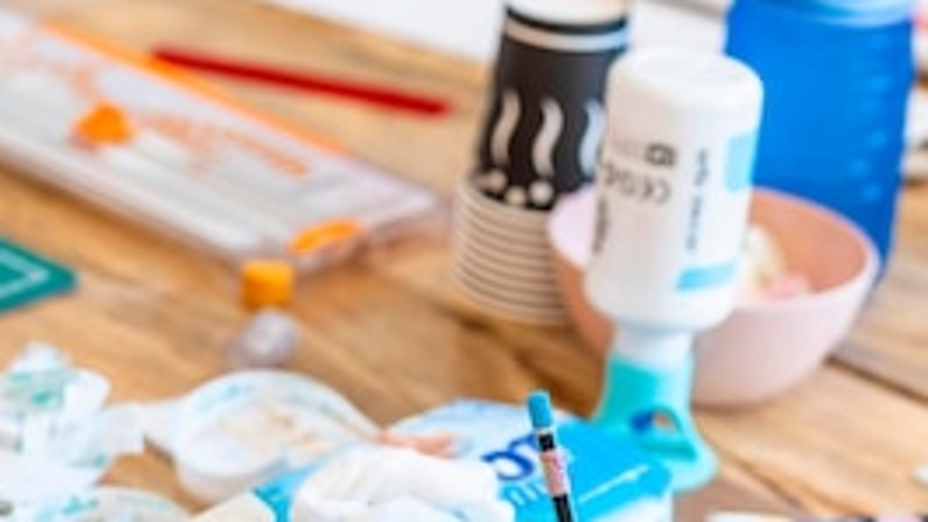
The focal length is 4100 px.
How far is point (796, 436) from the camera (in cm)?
162.3
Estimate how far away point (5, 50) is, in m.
1.870
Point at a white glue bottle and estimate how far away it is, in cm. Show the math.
Pixel: (670, 236)
Edge pixels: (670, 478), (684, 50)
Size in the image = √((684 - 670)² + (478 - 50)²) = 428 px
Actual size ≈ 15.9 cm
Distance from the camera = focal length × actual size / size in the image = 4100 × 15.9 / 428 = 152.3 cm
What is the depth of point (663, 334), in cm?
155.8
